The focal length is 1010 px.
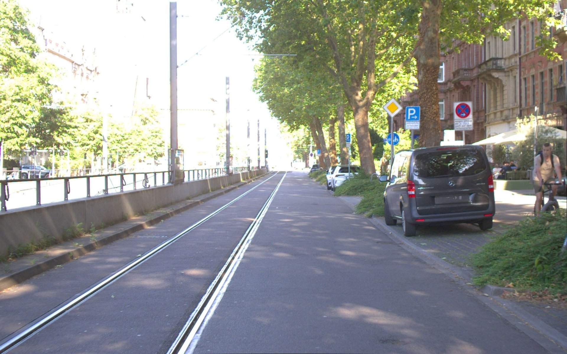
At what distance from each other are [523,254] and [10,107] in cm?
6719

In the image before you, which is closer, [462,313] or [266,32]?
[462,313]

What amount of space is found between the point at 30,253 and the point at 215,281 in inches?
106

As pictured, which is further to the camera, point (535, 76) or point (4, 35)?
point (4, 35)

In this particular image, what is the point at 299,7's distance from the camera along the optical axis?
49015 millimetres

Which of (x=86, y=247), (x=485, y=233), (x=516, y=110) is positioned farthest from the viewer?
(x=516, y=110)

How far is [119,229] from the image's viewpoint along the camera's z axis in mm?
21767

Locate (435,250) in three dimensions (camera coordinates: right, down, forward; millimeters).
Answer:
(2990, 1497, 19715)

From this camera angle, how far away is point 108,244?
57.6 ft

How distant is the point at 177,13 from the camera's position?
116ft

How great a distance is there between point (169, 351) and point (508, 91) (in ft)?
226

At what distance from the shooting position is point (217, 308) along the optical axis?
11.8 meters

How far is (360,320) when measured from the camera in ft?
35.4

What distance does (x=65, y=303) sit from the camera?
12494 mm

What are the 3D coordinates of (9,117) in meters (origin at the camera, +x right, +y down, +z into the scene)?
(-20.21, -4.16, 75.28)

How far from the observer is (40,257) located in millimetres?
15338

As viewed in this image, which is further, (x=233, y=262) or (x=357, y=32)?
(x=357, y=32)

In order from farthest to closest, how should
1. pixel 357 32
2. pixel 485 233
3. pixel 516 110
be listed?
pixel 516 110, pixel 357 32, pixel 485 233

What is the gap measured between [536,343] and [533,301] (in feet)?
6.65

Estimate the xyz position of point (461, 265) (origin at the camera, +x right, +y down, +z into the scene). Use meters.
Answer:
(2.94, 1.50, 16.55)

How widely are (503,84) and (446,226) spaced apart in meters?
59.0

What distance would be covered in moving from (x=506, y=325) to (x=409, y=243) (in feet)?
34.7

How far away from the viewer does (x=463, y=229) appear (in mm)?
24112
